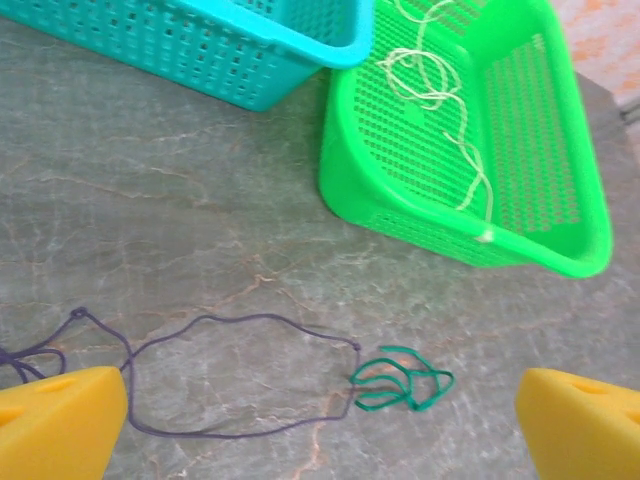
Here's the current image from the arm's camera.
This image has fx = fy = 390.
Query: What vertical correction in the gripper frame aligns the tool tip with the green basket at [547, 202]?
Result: down by 5.4 cm
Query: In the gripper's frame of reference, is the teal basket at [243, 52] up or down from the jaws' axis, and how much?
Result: up by 7.2 cm
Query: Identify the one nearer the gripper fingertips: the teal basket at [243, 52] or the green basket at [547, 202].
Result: teal basket
